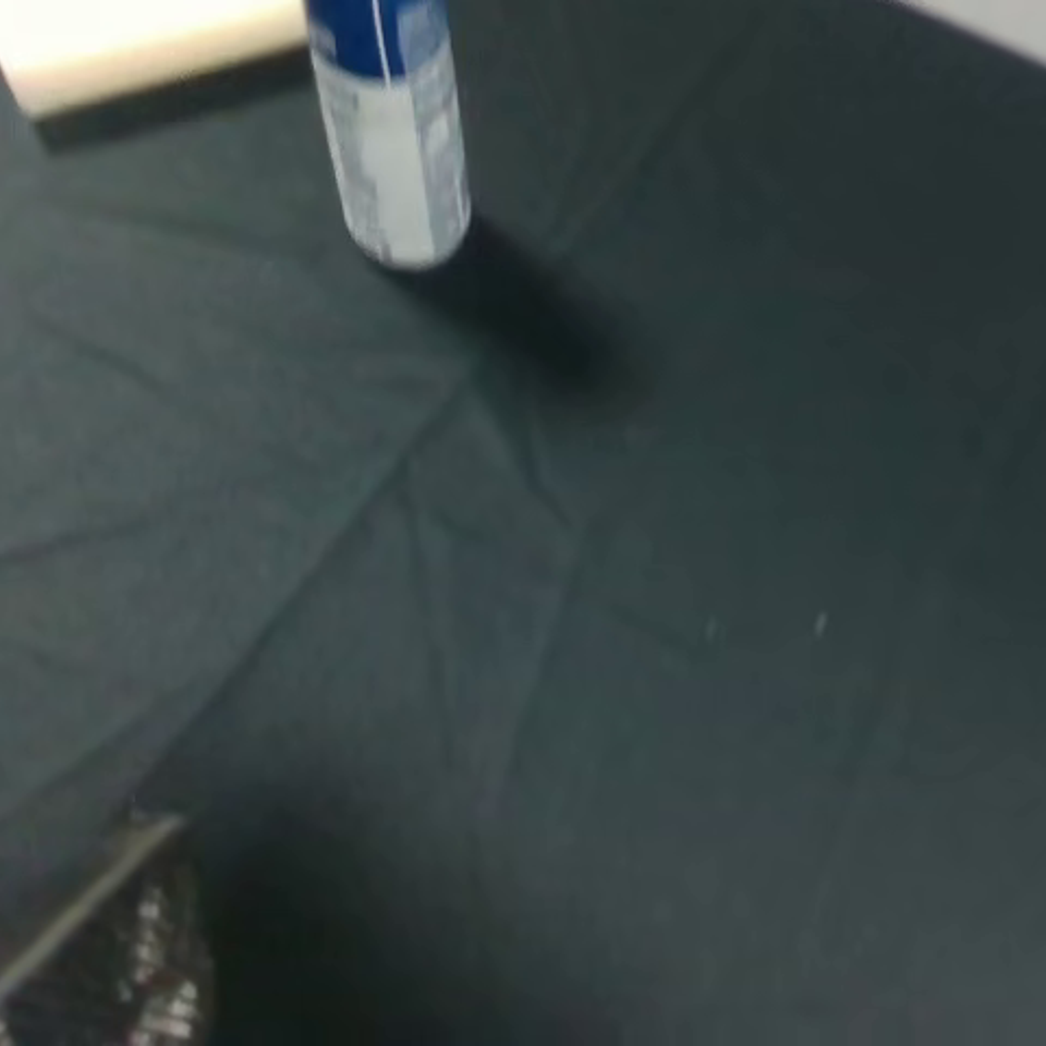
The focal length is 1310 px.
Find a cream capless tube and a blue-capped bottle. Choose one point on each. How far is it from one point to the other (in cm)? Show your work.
Cream capless tube: at (127, 42), depth: about 53.9 cm
Blue-capped bottle: at (388, 134), depth: about 49.0 cm
Offset in the image plane: about 12.6 cm
Depth offset = 53.9 - 49.0 = 4.9 cm
Straight-line distance = sqrt(offset in the image plane^2 + depth offset^2) = sqrt(12.6^2 + 4.9^2) = 13.5 cm
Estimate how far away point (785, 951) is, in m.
0.43
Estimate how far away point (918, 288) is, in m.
0.58
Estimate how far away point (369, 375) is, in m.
0.53
